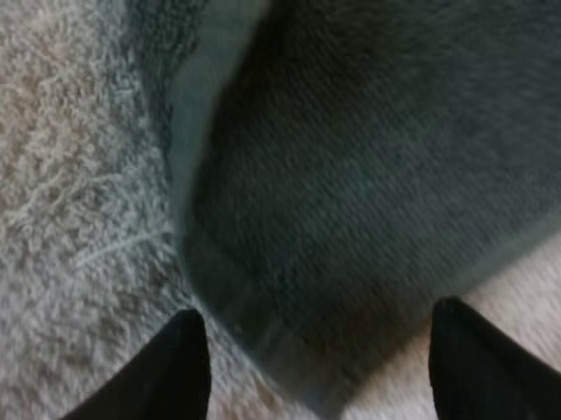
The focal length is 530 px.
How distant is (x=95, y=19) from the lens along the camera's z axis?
0.12 meters

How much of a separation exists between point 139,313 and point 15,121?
5.3 cm

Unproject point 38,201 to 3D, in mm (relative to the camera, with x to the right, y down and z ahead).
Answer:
(-59, -4, 126)

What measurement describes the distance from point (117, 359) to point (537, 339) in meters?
0.11

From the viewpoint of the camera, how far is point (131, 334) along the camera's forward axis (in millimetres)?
134

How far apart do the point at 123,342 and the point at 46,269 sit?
0.03 m

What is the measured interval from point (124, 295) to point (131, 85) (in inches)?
1.99

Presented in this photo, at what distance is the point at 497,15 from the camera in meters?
0.13

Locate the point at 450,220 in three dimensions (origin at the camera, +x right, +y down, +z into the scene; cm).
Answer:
(3.8, 0.0, 12.8)

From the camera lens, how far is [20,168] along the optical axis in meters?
0.12

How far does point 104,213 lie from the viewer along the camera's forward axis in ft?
0.42

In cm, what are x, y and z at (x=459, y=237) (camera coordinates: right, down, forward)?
(4.0, 0.4, 12.9)

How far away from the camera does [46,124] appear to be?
0.403ft

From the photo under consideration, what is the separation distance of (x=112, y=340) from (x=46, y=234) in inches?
1.20

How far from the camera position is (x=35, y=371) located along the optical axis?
13.2 cm

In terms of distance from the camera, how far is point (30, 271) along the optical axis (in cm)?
12.8

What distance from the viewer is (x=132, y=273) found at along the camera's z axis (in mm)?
132
